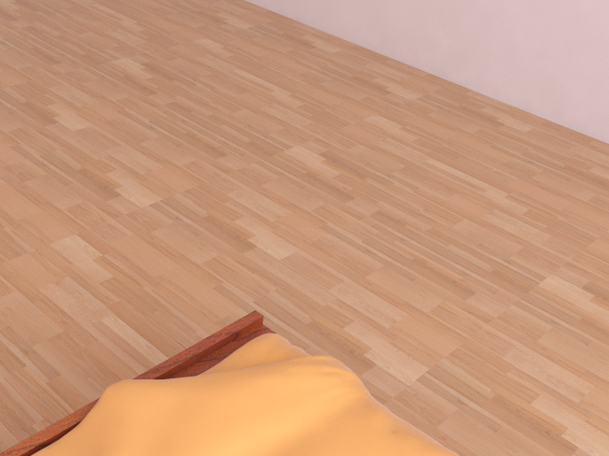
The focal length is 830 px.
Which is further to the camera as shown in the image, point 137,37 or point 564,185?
point 137,37

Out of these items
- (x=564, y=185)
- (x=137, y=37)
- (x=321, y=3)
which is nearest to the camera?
(x=564, y=185)

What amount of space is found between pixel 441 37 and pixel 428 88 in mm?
196

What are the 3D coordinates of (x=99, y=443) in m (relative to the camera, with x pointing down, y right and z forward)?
(0.25, -0.24, 0.97)

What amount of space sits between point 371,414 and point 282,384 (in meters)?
0.12

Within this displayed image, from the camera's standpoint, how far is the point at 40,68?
267 centimetres

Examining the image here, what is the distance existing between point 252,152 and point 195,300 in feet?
2.29

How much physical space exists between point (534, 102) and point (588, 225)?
0.71 m

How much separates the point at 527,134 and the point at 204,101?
40.3 inches

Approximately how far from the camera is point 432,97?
9.23 ft

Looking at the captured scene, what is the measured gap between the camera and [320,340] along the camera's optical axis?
1.68 meters

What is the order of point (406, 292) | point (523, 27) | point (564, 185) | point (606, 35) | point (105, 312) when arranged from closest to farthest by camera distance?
point (105, 312), point (406, 292), point (564, 185), point (606, 35), point (523, 27)

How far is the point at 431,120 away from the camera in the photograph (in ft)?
8.71

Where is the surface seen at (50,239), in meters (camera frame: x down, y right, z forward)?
(0.03, -0.58, 1.87)

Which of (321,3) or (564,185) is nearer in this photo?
(564,185)

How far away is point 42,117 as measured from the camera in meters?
2.38

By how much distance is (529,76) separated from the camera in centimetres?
274

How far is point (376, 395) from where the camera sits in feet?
5.12

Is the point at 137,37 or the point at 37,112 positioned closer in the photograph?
the point at 37,112

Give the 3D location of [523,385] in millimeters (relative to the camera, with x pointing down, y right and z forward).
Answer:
(305, 423, 1633)

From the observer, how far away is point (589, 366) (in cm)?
170

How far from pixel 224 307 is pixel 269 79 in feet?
4.14

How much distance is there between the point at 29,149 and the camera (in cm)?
221
